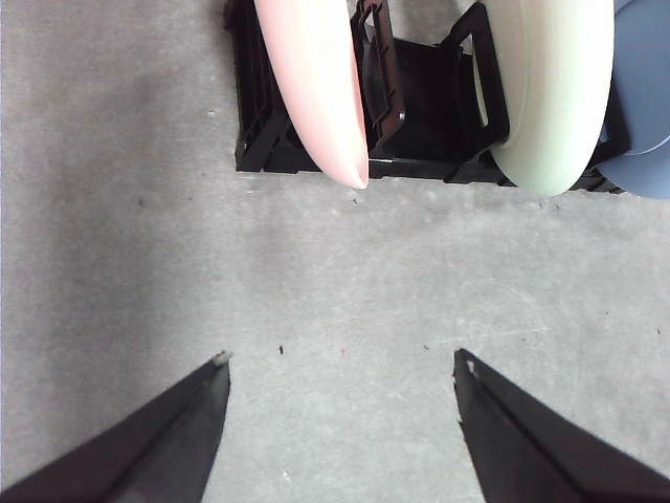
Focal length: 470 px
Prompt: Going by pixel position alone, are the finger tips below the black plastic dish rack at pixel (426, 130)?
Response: Yes.

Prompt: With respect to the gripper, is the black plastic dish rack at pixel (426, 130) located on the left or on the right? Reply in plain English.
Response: In the photo, the black plastic dish rack at pixel (426, 130) is found to the right of the gripper.

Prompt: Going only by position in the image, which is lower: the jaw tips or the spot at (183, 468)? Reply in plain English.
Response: In the image, the spot at (183, 468) appears lower than the jaw tips.

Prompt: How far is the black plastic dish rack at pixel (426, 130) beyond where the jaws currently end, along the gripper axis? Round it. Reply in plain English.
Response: Projected onto the approach axis, the distance from the fingertips to the black plastic dish rack at pixel (426, 130) comes to 29 centimeters.

